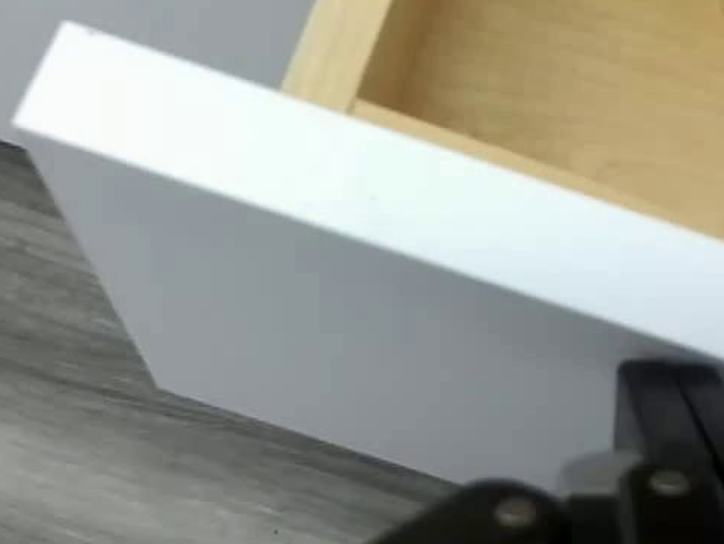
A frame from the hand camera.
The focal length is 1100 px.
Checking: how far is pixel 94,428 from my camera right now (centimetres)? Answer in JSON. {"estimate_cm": 93.2}
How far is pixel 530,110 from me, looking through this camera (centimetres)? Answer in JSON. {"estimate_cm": 28.9}
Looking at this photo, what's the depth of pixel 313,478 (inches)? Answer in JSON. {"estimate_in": 36.5}
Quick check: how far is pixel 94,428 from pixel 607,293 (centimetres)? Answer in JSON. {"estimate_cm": 82.5}
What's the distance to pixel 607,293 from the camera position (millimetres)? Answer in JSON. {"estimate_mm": 157}
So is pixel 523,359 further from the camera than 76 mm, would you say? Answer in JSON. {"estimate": true}
